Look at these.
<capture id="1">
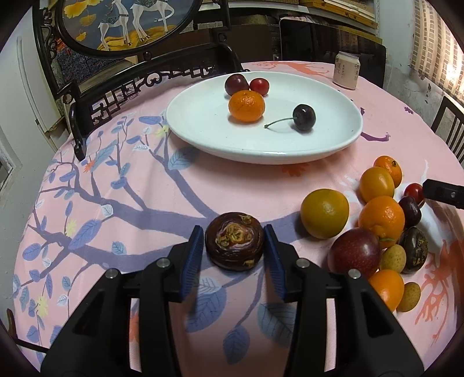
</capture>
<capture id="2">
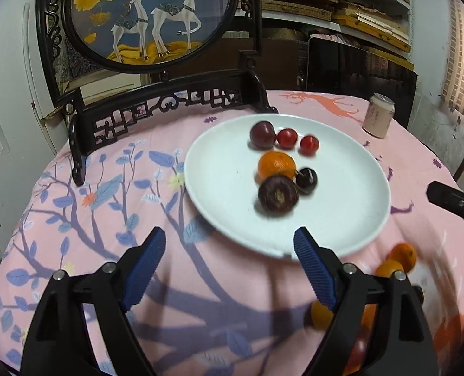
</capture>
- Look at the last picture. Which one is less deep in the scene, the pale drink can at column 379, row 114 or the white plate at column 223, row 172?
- The closer one is the white plate.
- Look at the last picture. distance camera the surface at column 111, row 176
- 24.7 centimetres, roughly.
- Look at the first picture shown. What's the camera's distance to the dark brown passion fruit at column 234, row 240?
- Close to 10.1 centimetres.
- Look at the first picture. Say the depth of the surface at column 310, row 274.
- About 6.7 centimetres from the camera.
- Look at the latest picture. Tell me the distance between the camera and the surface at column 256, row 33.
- The depth is 29.4 centimetres.
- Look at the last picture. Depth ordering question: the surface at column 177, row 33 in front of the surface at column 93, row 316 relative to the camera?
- Nope
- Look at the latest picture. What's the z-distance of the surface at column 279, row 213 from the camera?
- That's 18.4 centimetres.
